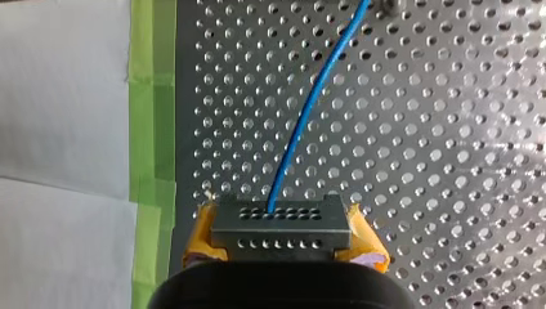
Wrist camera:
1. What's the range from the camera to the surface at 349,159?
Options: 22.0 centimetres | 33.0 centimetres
33.0 centimetres
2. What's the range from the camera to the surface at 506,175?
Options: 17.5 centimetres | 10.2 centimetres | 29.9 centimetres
29.9 centimetres
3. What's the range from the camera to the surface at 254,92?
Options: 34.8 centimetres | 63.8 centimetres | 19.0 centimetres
34.8 centimetres
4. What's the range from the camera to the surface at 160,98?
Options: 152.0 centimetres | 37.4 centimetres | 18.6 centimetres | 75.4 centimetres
37.4 centimetres
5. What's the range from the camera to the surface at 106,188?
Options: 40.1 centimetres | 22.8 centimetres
40.1 centimetres
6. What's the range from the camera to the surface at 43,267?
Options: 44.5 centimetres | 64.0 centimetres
44.5 centimetres
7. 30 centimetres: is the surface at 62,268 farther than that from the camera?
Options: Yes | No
Yes
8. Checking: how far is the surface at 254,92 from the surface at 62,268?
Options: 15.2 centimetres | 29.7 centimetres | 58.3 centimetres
29.7 centimetres
